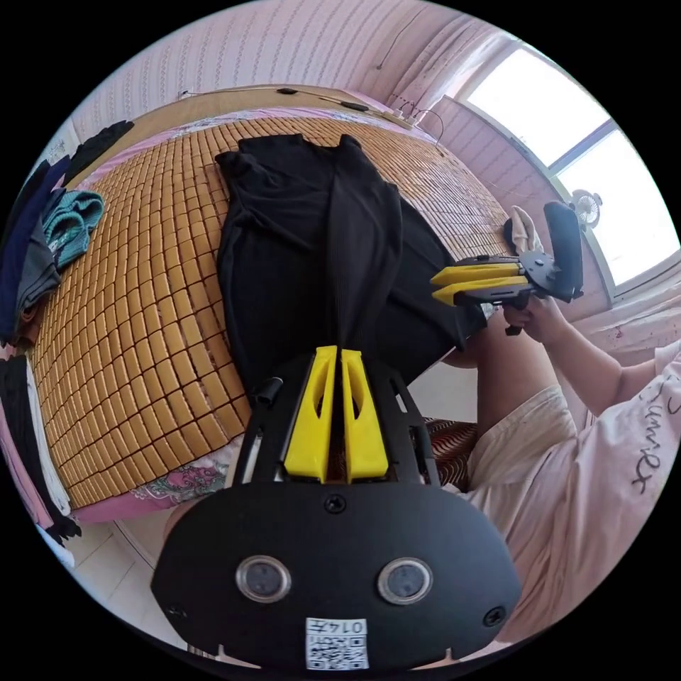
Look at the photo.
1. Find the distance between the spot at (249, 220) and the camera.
From where the picture was taken, the spot at (249, 220) is about 21.7 cm away.
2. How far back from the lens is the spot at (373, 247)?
The range from the camera to the spot at (373, 247) is 27.5 cm.
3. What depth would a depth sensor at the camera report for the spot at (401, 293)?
Seen from the camera, the spot at (401, 293) lies at a depth of 26.7 cm.
